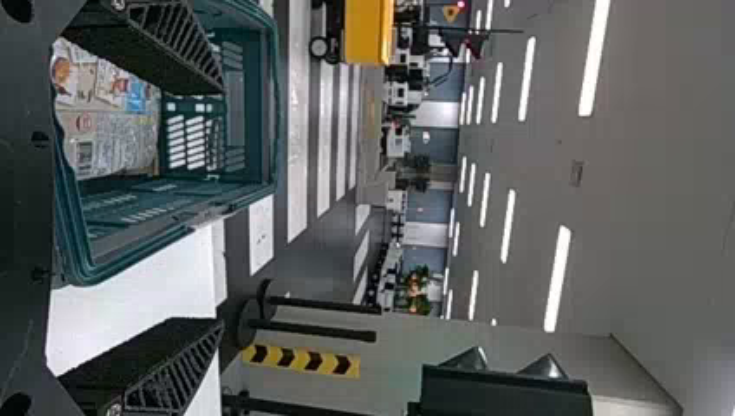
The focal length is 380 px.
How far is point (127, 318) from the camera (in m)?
0.451
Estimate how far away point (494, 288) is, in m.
6.891
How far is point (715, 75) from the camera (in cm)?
211.7
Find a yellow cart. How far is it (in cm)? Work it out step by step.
Pixel: (356, 42)
Edge pixels: (327, 30), (393, 33)
Size in the image = √((393 - 327)² + (33 - 30)²) = 66 px
Physical size ≈ 60.3 cm
Depth = focal length · physical size / size in the image = 380 · 60.3 / 66 = 347.2 cm
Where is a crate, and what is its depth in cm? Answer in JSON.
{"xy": [123, 219], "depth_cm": 29.4}
